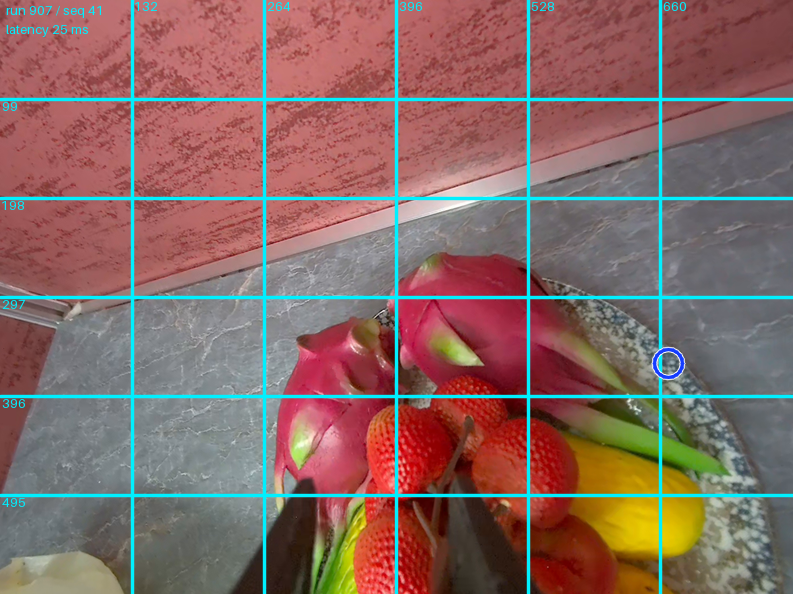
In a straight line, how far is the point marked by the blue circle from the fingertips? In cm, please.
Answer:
20.4 cm.
